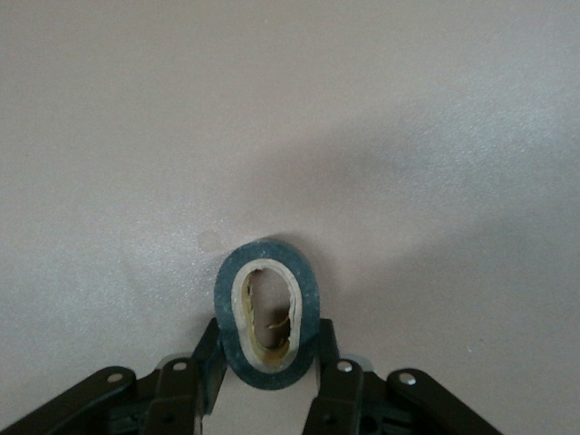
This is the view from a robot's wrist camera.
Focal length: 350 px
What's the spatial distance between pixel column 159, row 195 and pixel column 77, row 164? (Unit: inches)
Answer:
1.6 inches
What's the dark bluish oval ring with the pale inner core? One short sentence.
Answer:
It looks like a squashed roll of tape.
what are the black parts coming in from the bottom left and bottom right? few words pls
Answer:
the gripper's fingers
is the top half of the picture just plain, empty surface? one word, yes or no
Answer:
Yes
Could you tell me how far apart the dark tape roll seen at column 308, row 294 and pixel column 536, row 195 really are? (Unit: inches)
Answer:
4.4 inches
